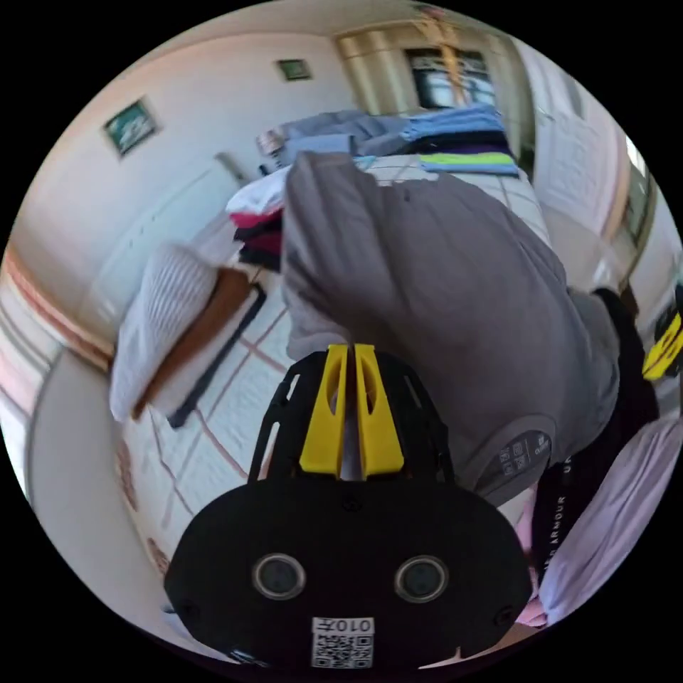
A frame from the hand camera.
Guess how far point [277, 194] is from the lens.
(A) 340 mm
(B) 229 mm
(A) 340 mm
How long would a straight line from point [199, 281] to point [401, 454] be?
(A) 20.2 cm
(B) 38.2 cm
(B) 38.2 cm
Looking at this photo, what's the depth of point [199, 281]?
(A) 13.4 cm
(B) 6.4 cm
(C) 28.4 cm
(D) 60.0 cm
(C) 28.4 cm
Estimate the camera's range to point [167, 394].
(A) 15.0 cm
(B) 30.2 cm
(B) 30.2 cm
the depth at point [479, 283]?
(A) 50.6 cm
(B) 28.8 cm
(B) 28.8 cm
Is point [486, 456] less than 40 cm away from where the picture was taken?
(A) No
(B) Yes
(B) Yes
